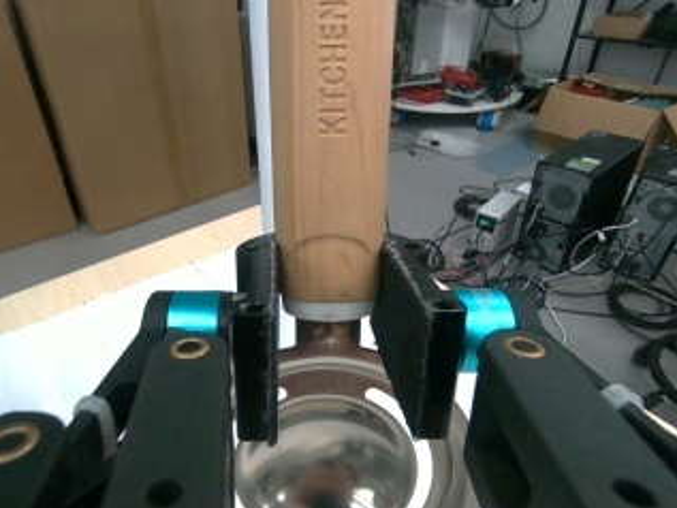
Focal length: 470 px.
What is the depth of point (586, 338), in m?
1.298
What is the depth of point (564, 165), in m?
1.383
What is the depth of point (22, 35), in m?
1.518
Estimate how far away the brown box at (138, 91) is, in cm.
177.0
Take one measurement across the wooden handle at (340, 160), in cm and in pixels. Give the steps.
Actual size ≈ 2.4 cm
Opposite edges: (274, 160), (387, 160)
Size in the image = 387 - 274 = 113 px
